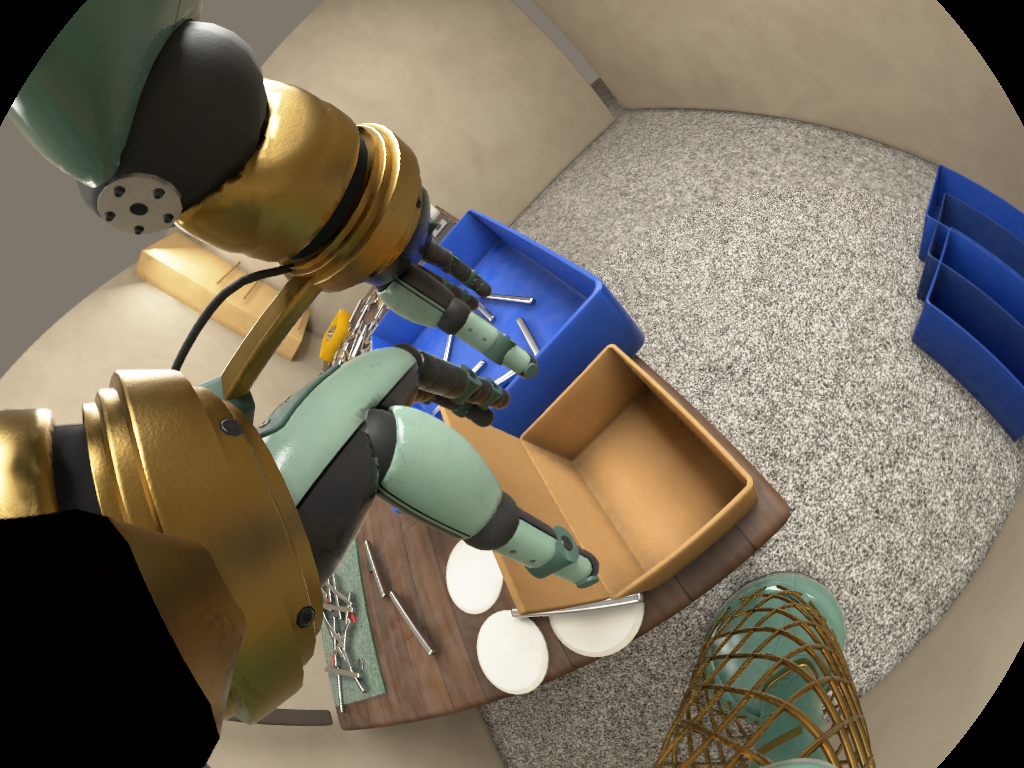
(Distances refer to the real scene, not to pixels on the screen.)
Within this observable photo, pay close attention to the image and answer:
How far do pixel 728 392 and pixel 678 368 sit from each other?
222 millimetres

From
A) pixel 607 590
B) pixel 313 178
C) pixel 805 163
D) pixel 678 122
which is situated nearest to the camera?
pixel 313 178

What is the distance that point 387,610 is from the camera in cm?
62.0

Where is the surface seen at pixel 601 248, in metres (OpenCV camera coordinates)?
(0.487, -0.737, 1.739)

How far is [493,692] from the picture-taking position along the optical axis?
381 millimetres

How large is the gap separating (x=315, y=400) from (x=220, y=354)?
2193 mm

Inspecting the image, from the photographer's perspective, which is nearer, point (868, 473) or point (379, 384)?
point (379, 384)

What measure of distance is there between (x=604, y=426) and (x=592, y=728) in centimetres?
117.7

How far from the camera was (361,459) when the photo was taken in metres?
0.064

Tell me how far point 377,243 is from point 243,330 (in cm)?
237.5

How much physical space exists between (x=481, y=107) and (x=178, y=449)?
2.753m

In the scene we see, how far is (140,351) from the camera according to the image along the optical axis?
999mm

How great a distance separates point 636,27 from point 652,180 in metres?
1.155

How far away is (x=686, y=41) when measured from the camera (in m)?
1.115

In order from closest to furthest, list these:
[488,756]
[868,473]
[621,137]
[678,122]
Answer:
[868,473] → [488,756] → [678,122] → [621,137]

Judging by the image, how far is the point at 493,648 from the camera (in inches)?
16.36

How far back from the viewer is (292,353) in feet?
6.494

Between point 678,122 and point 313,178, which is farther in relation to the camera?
point 678,122

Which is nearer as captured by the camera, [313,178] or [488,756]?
[313,178]

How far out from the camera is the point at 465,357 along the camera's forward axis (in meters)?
0.782

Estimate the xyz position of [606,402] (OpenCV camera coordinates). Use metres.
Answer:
(0.121, 0.024, 0.431)

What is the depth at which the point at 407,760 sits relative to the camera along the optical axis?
646 mm

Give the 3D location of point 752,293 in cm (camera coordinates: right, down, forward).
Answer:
(90.9, -34.2, 105.5)
